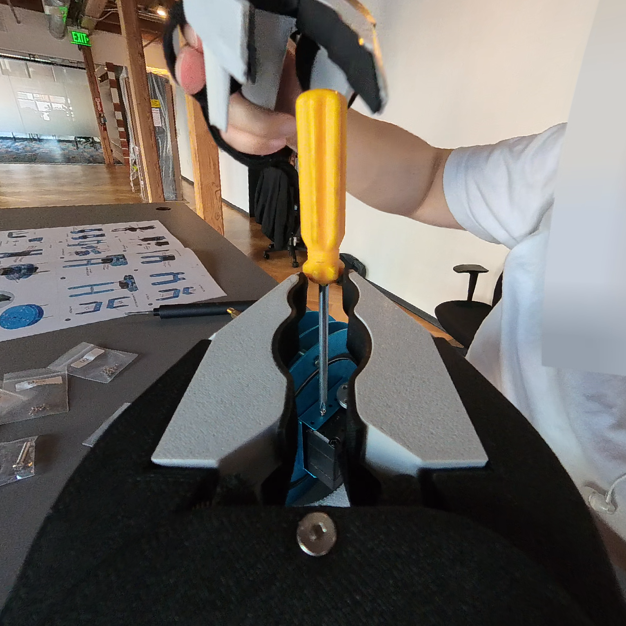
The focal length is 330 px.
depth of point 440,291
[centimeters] 262.0 cm
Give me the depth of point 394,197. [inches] 14.8 in
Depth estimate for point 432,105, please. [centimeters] 225.9 cm
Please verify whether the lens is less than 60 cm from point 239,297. yep
